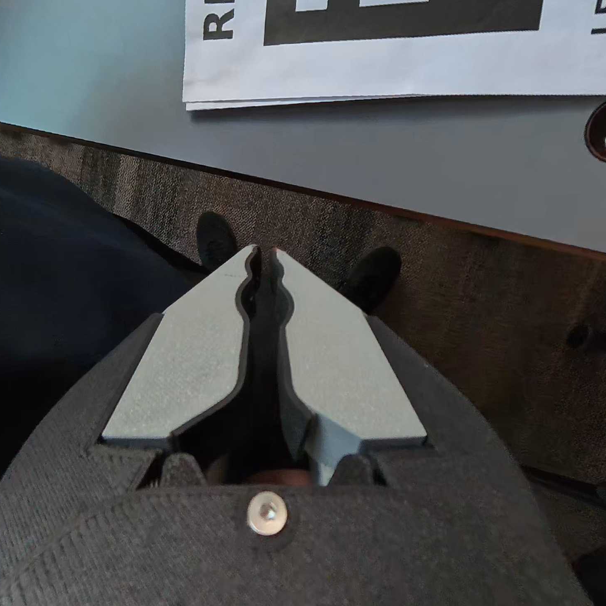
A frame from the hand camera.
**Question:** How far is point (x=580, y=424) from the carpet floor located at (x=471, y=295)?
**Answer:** Approximately 39.8 centimeters.

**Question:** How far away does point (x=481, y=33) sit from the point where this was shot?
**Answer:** Approximately 18.9 centimeters.

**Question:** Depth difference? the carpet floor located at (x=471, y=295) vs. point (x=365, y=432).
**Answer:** Approximately 81.8 centimeters.

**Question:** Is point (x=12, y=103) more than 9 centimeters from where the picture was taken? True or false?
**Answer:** True.

